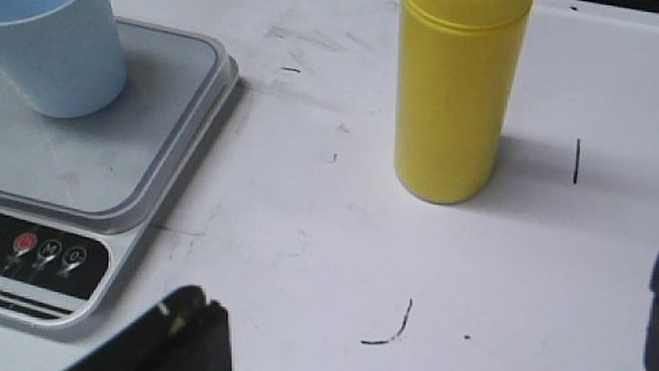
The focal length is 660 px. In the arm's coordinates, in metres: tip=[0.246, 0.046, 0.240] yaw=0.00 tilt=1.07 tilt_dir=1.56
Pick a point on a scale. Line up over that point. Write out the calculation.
Scale: at (83, 184)
Where the gripper would land: below the image
Offset right in the image ≈ -0.185 m
Offset up in the image ≈ 0.170 m
Image right, in the arm's axes = (cos(yaw), sin(yaw)) = (cos(0.00), sin(0.00)) = (1.000, 0.000)
Image up, in the arm's axes = (-sin(yaw), cos(yaw)) = (0.000, 1.000)
Move = offset right × image right + offset up × image up = -0.185 × (1.000, 0.000) + 0.170 × (0.000, 1.000) = (-0.185, 0.170) m
Target = tip + move = (0.246, 0.046) + (-0.185, 0.170) = (0.061, 0.216) m
Distance to move = √((-0.185)² + 0.170²) = 0.251 m
Lined up before the move (within 0.02 m)? 0.251 ≥ 0.02, so no
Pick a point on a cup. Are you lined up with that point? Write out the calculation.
Cup: at (59, 52)
Where the gripper would land: below the image
Offset right in the image ≈ -0.185 m
Offset up in the image ≈ 0.205 m
Image right, in the arm's axes = (cos(yaw), sin(yaw)) = (cos(0.00), sin(0.00)) = (1.000, 0.000)
Image up, in the arm's axes = (-sin(yaw), cos(yaw)) = (0.000, 1.000)
Move = offset right × image right + offset up × image up = -0.185 × (1.000, 0.000) + 0.205 × (0.000, 1.000) = (-0.185, 0.205) m
Target = tip + move = (0.246, 0.046) + (-0.185, 0.205) = (0.061, 0.251) m
Distance to move = √((-0.185)² + 0.205²) = 0.276 m
Lined up (within 0.02 m)? 0.276 ≥ 0.02, so no
